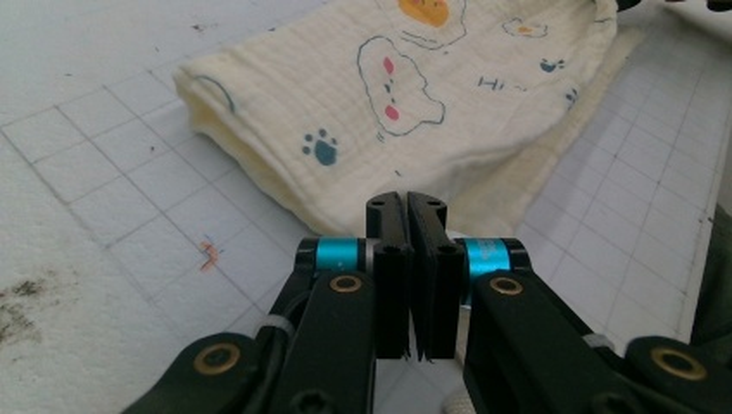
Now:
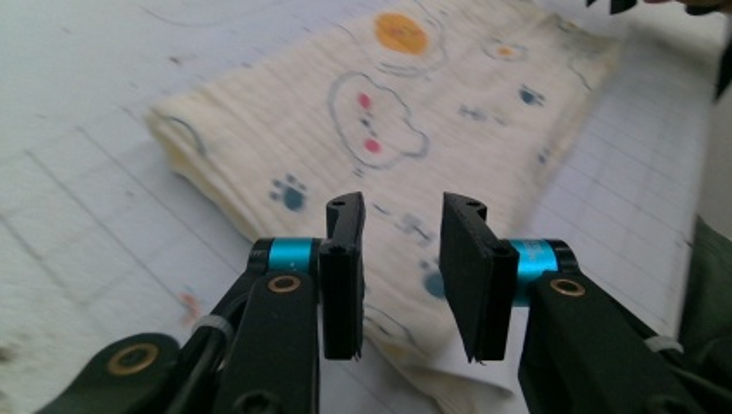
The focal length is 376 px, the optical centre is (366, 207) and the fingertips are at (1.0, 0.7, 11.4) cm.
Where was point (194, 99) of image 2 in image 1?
[222, 59]
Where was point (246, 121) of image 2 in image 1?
[274, 79]
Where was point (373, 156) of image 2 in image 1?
[393, 123]
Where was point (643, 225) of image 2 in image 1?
[664, 200]
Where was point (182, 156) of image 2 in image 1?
[211, 113]
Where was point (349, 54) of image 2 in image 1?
[373, 18]
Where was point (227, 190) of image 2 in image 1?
[258, 145]
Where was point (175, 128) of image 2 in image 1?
[205, 86]
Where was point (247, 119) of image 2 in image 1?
[276, 77]
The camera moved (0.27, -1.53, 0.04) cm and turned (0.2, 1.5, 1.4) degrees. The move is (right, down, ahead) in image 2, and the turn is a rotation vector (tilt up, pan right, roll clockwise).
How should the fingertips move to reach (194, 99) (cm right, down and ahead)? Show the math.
Same point in image 1: (222, 59)
Lens distortion: small
With the camera's turn undone = (222, 59) rotated by (-0.2, -1.5, -1.4) degrees = (207, 63)
Parallax in y = 63 - 99 = -36 px
Pixels from centre = 63 - 207 = -144 px
Depth = (focal length * move down - pixels from centre * move ahead) / parallax = (376 * (-1.53) - (-144) * 0.04) / (-36) = (-575.28 - (-5.76)) / (-36) = -569.52 / (-36) = 15.8 cm
Right of the camera = (x - centre x) * depth / focal length = (194 - 366) * 15.8 / 376 = -7.2 cm
Down from the camera = (y - centre y) * depth / focal length = (99 - 207) * 15.8 / 376 = -4.5 cm
From the fingertips = (right, down, depth) - fingertips = (-7.2, -4.5, 15.8) - (1.0, 0.7, 11.4) = (-8.2, -5.2, 4.4) cm
Would the fingertips close on that exact spot? no
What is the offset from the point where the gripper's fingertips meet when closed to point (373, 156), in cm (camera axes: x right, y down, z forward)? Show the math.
Same point in image 1: (393, 123)
Lens distortion: small
With the camera's turn undone = (393, 123) rotated by (-0.2, -1.5, -1.4) degrees = (381, 124)
Parallax in y = 124 - 156 = -32 px
Pixels from centre = 124 - 207 = -83 px
Depth = (focal length * move down - pixels from centre * move ahead) / parallax = (376 * (-1.53) - (-83) * 0.04) / (-32) = (-575.28 - (-3.32)) / (-32) = -571.96 / (-32) = 17.9 cm
Right of the camera = (x - centre x) * depth / focal length = (373 - 366) * 17.9 / 376 = 0.3 cm
Down from the camera = (y - centre y) * depth / focal length = (156 - 207) * 17.9 / 376 = -2.4 cm
From the fingertips = (right, down, depth) - fingertips = (0.3, -2.4, 17.9) - (1.0, 0.7, 11.4) = (-0.7, -3.1, 6.5) cm
Would the fingertips close on that exact spot? no
